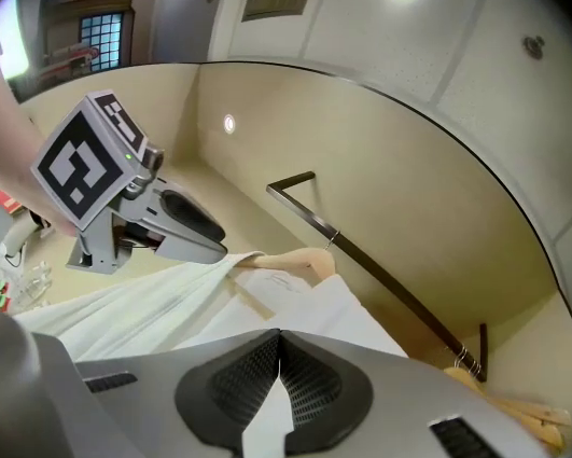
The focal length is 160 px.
<question>Out of the point at (366, 175) and the point at (307, 371), which is closer in?</question>
<answer>the point at (307, 371)</answer>
<question>Out of the point at (367, 150) and the point at (395, 277), which is closer in?</question>
<answer>the point at (367, 150)</answer>
<question>Out of the point at (284, 103) and the point at (158, 216), which is closer in?</question>
<answer>the point at (158, 216)</answer>
<question>What's the 3D distance the point at (284, 103) to the point at (366, 175)? A rough figure will do.</question>
<answer>359 mm</answer>
<question>Compute the norm of the vector from the point at (307, 371) to the point at (402, 253). A rough figure will do.</question>
<answer>527 mm</answer>
<question>At what distance from the camera does the point at (402, 253) appear? A rough figure will do.</question>
<answer>453 mm</answer>
<question>Estimate, in the real 3D scene, the distance from the point at (395, 277) to the point at (158, 216). A rough figure will do.</question>
<answer>645 mm</answer>
